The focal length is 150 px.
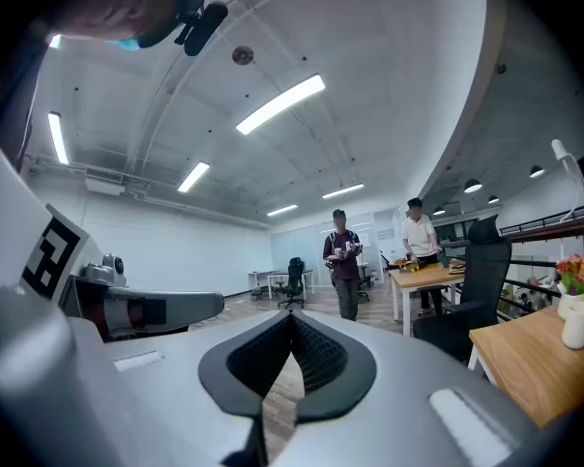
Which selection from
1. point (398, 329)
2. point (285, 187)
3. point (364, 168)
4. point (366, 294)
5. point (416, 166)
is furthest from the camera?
point (285, 187)

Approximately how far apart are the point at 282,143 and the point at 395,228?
4025 millimetres

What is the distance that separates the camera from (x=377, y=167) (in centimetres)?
380.8

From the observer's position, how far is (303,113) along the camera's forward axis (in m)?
2.211

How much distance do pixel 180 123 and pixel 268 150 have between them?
1843 millimetres

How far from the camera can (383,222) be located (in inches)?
164.82

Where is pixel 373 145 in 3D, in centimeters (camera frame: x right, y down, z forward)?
(198.0, -214.4, 297.1)

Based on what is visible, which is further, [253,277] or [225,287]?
[253,277]

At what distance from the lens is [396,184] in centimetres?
387.2

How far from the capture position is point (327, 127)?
2537 mm

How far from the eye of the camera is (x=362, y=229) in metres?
4.355

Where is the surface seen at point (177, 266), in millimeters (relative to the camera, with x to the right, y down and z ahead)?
(-3099, 881, 3301)

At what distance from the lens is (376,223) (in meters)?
4.264

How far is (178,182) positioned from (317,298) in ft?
15.886

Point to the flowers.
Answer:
(573,273)

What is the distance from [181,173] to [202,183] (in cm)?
66.5

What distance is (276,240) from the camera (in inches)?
231.23

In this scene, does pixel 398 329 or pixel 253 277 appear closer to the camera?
pixel 398 329

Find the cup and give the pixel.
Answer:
[573, 325]
